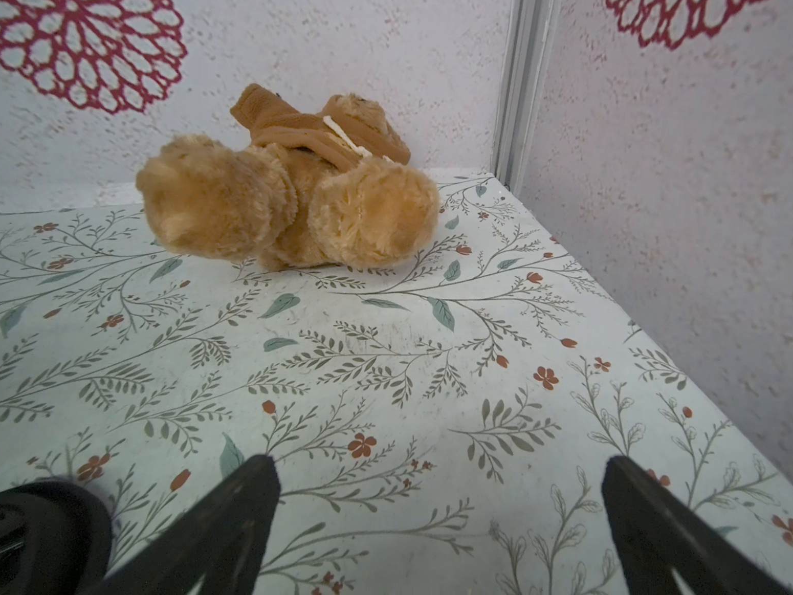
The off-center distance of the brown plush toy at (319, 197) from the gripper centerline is 3 in to the left.
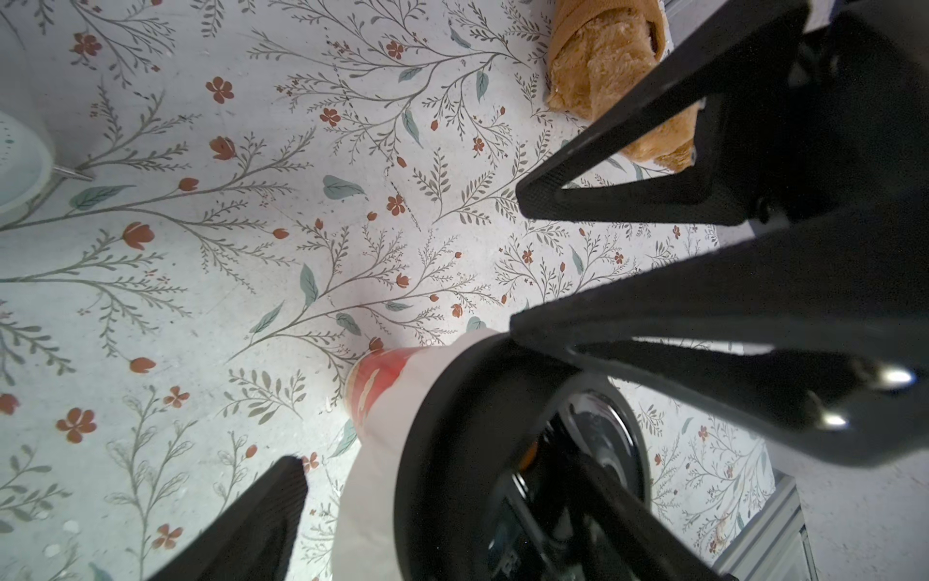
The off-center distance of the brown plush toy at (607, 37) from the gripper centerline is 6 in to the right.
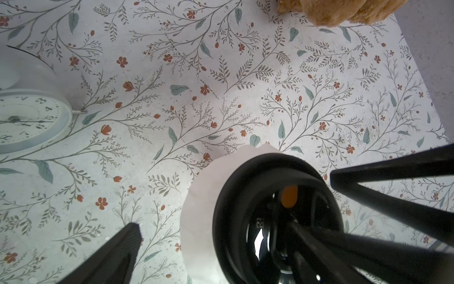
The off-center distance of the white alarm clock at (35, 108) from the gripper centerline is 8 in to the left.
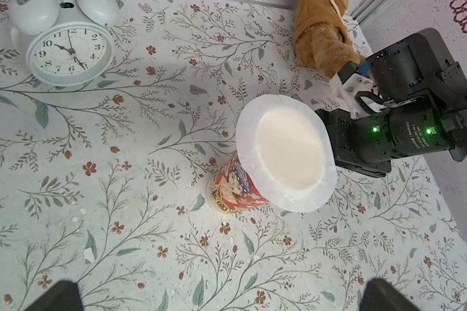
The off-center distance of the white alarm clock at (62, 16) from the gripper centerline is 7 in to the left.
